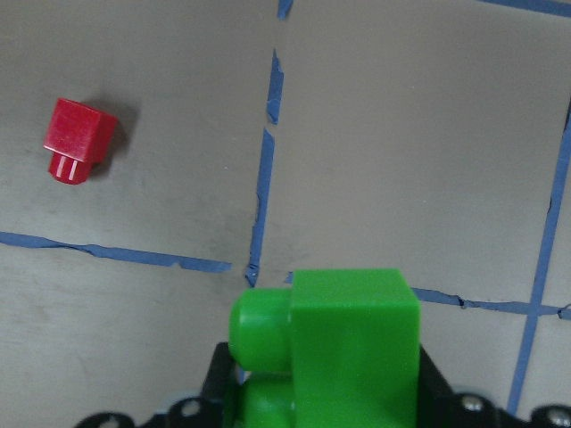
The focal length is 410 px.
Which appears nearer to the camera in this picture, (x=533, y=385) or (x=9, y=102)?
(x=9, y=102)

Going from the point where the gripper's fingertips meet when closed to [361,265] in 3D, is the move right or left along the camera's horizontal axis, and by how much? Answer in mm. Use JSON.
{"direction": "right", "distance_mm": 49}

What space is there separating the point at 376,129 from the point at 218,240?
15.3cm

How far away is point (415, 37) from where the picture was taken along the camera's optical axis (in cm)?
31.8

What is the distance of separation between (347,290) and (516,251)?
274 mm

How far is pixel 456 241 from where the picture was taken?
13.39 inches

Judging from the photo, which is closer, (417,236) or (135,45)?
(135,45)

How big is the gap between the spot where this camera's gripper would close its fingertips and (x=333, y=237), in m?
0.182

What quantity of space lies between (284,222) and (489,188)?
0.168 metres

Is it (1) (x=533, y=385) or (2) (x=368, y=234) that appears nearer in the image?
(2) (x=368, y=234)

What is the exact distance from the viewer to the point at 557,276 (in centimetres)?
34.7

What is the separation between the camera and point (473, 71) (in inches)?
12.71

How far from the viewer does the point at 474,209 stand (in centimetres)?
33.7

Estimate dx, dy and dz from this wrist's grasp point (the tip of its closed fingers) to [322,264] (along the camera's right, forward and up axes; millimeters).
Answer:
(17, 178, 17)

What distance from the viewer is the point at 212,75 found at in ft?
1.035

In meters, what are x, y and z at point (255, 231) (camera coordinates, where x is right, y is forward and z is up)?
(-0.025, 0.333, -0.014)

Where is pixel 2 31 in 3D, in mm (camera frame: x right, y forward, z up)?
(-212, 306, 136)

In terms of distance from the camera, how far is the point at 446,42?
1.047 feet

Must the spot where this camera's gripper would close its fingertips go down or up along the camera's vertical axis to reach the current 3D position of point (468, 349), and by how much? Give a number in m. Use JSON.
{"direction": "down", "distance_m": 0.057}

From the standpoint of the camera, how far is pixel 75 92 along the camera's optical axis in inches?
12.35

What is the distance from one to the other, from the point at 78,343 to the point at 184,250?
0.388ft

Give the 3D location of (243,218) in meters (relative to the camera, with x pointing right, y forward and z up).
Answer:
(-0.035, 0.331, -0.003)

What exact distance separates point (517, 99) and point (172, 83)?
0.270 metres

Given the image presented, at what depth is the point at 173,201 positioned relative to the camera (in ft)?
1.073

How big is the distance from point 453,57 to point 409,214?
0.126 meters
